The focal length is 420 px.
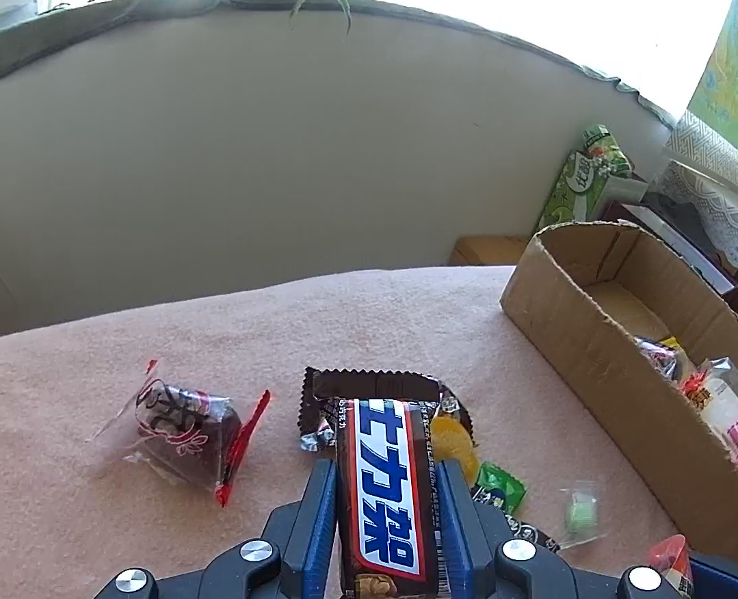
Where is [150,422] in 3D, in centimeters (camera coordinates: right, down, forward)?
(-8.6, 4.5, 14.3)

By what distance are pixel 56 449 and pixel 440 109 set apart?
2.219 ft

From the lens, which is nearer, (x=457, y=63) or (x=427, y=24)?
(x=427, y=24)

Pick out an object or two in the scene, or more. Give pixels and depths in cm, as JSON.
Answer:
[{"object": "brown chocolate bar", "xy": [386, 497], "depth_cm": 9.8}]

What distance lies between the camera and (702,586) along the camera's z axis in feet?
0.281

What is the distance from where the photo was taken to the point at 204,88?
478 millimetres

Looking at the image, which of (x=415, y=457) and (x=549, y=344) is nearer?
(x=415, y=457)

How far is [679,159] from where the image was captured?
2.943ft

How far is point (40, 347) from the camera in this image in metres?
0.189

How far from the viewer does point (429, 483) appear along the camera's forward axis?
0.102m

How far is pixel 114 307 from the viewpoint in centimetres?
62.0

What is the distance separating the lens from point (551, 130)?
0.747 m

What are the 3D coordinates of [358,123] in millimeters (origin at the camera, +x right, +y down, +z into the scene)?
(-19, -272, 609)

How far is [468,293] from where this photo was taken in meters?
0.283

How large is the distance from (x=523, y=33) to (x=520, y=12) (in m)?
0.041

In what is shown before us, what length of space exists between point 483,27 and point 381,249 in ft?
1.474

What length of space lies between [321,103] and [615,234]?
0.439 m

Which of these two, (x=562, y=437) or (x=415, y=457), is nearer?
(x=415, y=457)
